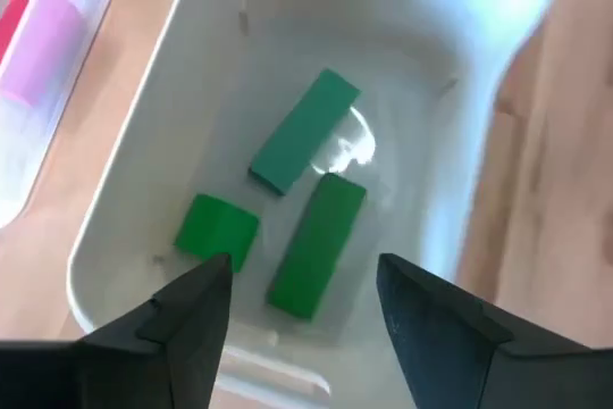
Give the straight-line distance between the long bar and the tool tip. Answer: 10.9 cm.
On which side, left or right, of the fingers is the short chunk? Answer: Left.
Estimate how much forward motion is left before the fingertips draw even with the short chunk. Answer: 7.4 cm.
